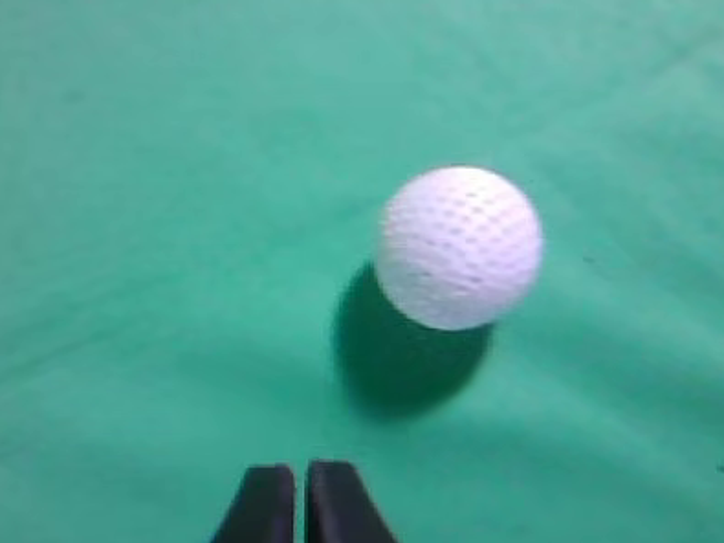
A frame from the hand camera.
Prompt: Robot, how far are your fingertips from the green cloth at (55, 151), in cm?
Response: 16 cm.

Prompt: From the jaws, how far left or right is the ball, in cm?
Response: 3 cm to the right.

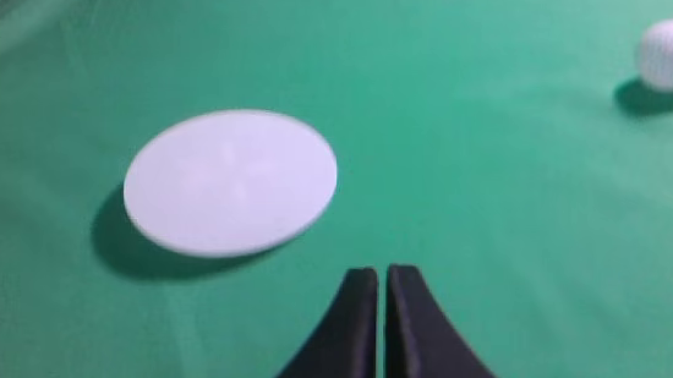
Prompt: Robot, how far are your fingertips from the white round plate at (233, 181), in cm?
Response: 24 cm.

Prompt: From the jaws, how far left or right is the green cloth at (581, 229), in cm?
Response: 10 cm to the right.

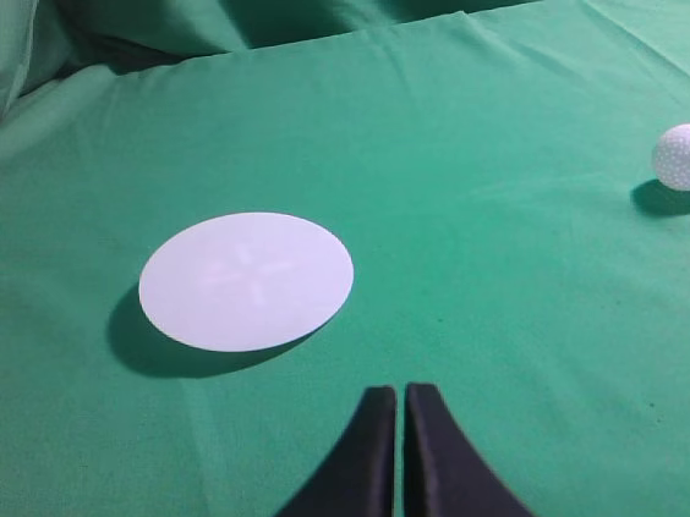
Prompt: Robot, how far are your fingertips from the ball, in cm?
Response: 30 cm.

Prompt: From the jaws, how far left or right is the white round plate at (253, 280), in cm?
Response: 8 cm to the left.

